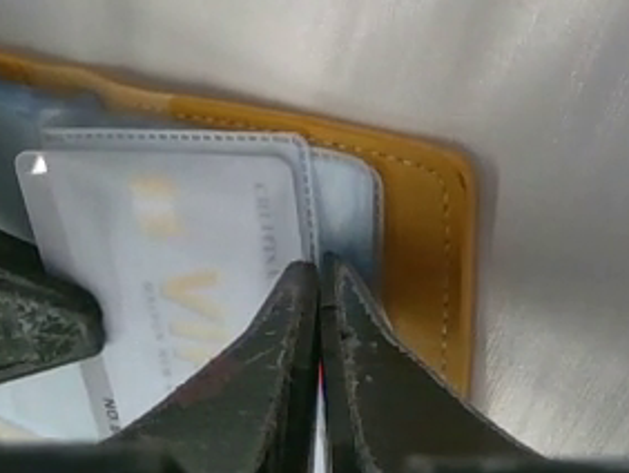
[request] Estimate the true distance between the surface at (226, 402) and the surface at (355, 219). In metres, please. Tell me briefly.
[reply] 0.060 m or so.
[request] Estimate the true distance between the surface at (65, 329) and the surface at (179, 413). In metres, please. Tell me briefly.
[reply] 0.095 m or so.
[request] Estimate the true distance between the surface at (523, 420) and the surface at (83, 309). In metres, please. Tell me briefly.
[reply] 0.086 m or so.
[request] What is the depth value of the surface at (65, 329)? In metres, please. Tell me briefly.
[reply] 0.174 m, roughly.
